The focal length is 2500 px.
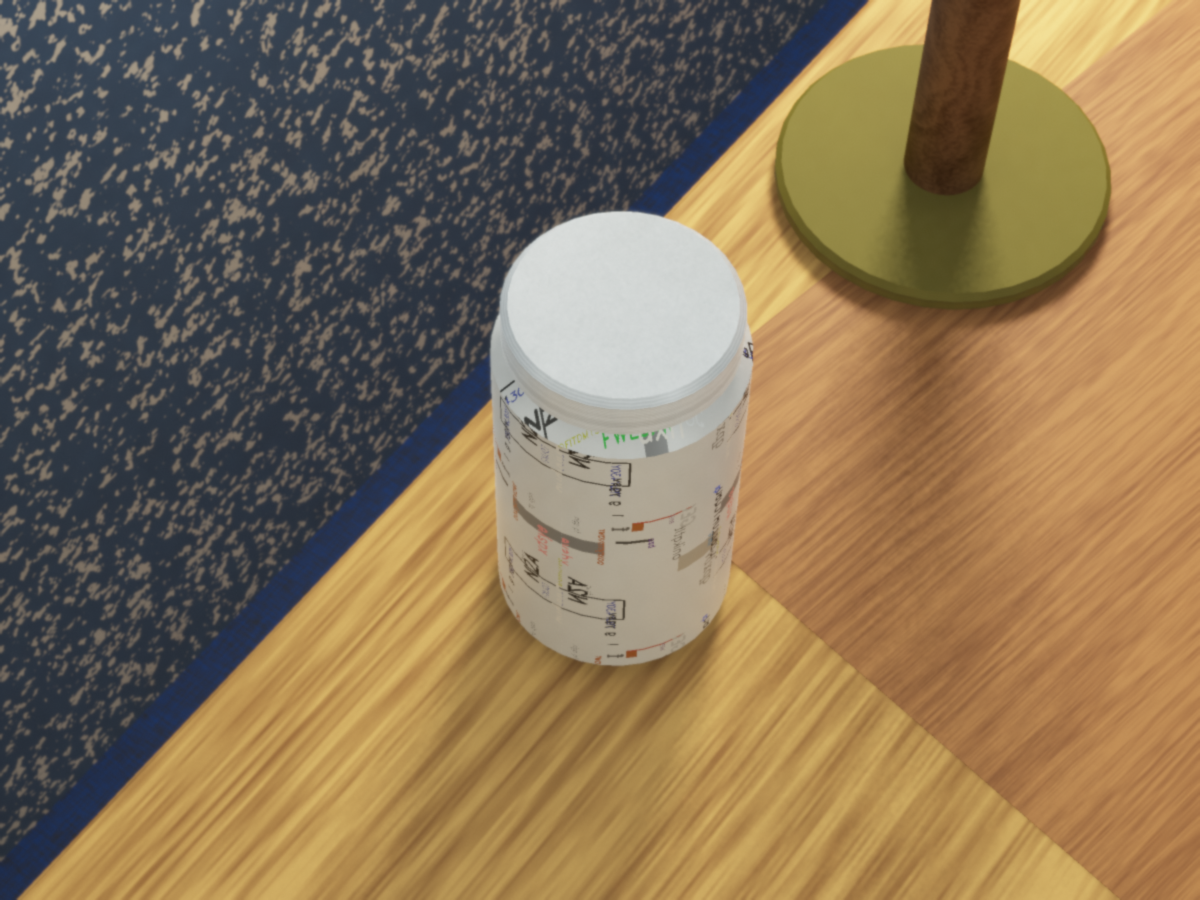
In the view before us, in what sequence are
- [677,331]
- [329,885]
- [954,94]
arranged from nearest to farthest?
1. [677,331]
2. [329,885]
3. [954,94]

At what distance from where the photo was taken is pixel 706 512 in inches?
26.39

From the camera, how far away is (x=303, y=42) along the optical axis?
117.4 cm

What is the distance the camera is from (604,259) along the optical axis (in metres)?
0.642

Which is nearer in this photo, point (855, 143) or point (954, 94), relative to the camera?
point (954, 94)

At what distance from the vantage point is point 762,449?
2.530 ft

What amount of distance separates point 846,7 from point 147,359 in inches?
27.29

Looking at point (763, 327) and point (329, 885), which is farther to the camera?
point (763, 327)

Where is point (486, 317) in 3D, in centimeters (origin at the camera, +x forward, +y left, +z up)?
(151.9, 6.9, 8.0)

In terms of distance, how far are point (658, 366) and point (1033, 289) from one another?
219 millimetres

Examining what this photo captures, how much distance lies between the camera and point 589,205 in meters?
1.561

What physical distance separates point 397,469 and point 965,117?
2.502 feet

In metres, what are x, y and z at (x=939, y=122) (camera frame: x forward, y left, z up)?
(0.791, -0.107, 0.104)

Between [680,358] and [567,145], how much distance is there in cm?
87.6

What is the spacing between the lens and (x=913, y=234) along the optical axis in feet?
2.655

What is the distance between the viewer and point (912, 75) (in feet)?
2.781

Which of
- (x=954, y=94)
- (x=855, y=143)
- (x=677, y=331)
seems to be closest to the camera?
(x=677, y=331)

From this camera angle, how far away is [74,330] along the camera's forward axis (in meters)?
1.139

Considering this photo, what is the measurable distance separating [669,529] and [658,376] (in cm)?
5.8

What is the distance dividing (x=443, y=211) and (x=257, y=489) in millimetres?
185

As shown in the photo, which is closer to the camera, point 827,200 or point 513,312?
point 513,312

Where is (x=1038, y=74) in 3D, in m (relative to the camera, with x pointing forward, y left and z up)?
(0.849, -0.149, 0.127)

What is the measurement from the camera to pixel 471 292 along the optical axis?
1481mm
